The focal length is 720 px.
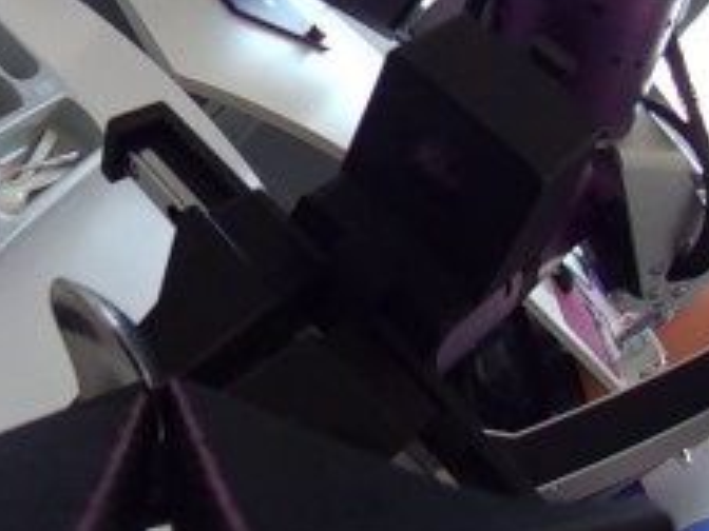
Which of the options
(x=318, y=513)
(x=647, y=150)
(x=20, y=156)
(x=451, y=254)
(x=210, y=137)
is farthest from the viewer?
(x=210, y=137)

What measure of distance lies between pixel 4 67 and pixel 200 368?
1.803ft

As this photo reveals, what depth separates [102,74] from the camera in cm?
74.5

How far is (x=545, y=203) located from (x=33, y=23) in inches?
28.72

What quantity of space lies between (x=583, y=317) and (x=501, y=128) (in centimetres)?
169.5

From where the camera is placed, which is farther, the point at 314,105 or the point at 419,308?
the point at 314,105

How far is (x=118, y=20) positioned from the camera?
0.996 meters

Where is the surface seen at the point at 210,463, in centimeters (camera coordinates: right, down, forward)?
(-1.4, 2.0, 6.9)

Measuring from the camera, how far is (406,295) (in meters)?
0.160

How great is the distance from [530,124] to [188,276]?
7.8 cm

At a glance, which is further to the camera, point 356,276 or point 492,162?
point 356,276

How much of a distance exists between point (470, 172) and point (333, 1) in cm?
138.8

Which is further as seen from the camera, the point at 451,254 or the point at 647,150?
the point at 647,150

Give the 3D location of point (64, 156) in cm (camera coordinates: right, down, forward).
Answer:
(-25.0, -9.5, 58.1)

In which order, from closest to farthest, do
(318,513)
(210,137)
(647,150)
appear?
1. (318,513)
2. (647,150)
3. (210,137)

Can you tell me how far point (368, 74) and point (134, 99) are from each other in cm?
101.8

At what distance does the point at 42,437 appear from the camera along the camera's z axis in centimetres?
7.4

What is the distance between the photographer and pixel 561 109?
0.141 metres

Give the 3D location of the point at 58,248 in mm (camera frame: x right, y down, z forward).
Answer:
(-225, -12, 516)

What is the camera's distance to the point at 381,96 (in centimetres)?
14.9

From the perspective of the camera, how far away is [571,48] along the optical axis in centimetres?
18.3

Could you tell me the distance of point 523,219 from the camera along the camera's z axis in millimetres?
138

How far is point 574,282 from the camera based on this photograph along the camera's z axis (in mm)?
1803
